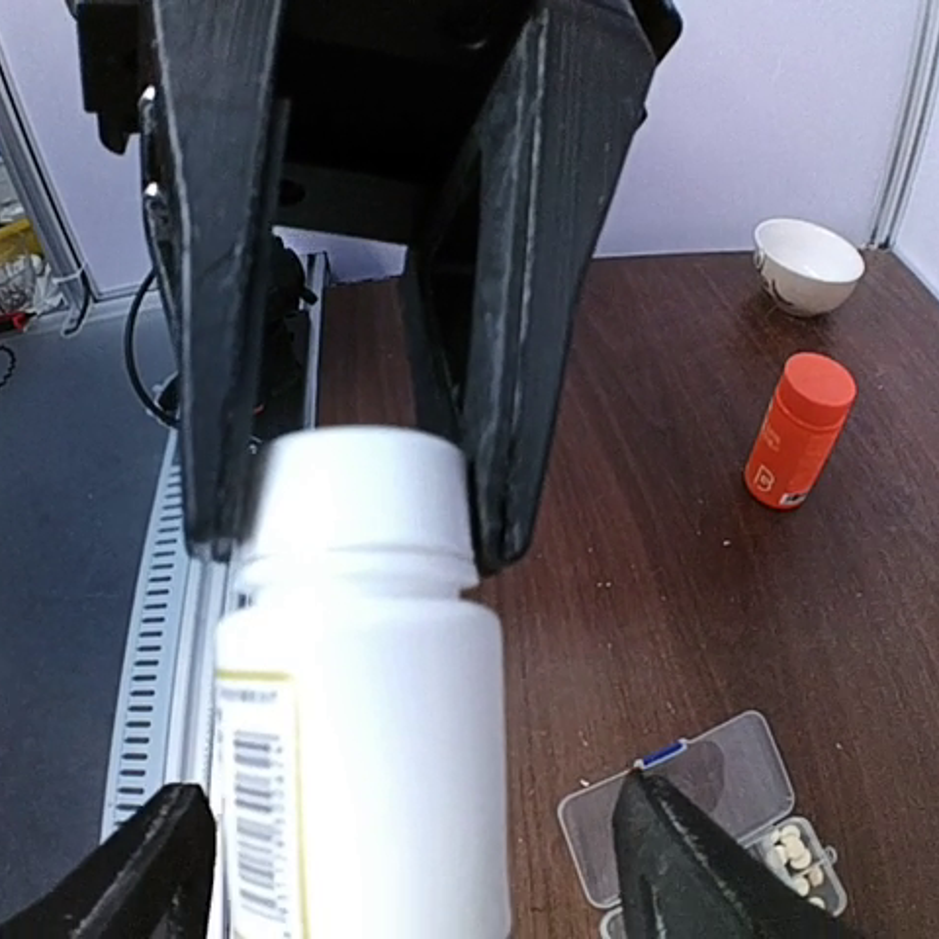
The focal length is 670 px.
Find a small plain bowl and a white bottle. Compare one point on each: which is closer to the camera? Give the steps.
Small plain bowl: pixel (808, 278), depth: about 51.7 cm
White bottle: pixel (360, 801), depth: about 5.5 cm
Depths: 5.5 < 51.7
Closer: white bottle
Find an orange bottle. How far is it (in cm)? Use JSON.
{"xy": [816, 392], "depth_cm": 36.1}
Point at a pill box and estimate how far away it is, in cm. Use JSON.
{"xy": [730, 767], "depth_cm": 32.2}
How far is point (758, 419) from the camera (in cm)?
49.1
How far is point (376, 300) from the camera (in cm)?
64.8
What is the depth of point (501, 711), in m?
0.066
